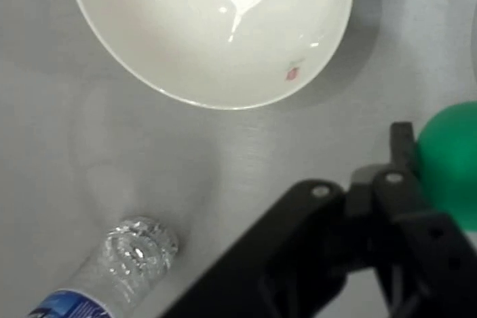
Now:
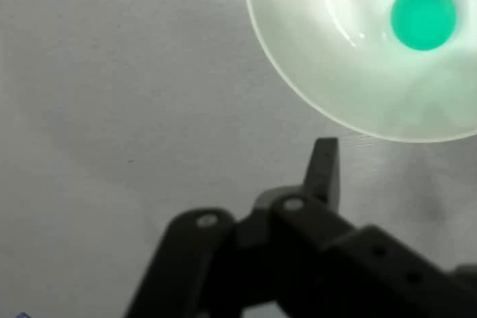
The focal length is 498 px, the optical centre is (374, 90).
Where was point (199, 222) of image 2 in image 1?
on the gripper
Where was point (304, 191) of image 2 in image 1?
on the gripper
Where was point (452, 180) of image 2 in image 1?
[233, 152]
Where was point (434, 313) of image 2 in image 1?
on the gripper
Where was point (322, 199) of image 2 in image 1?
on the gripper
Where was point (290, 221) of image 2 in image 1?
on the gripper
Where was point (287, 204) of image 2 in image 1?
on the gripper
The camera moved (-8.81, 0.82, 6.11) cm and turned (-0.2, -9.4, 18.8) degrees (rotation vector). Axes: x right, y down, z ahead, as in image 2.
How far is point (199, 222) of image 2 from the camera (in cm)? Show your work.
In image 1: it moves with the camera, so can't triangulate
Estimated depth ≈ 10.6 cm
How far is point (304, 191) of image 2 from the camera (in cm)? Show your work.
In image 1: it moves with the camera, so can't triangulate
Estimated depth ≈ 12.4 cm
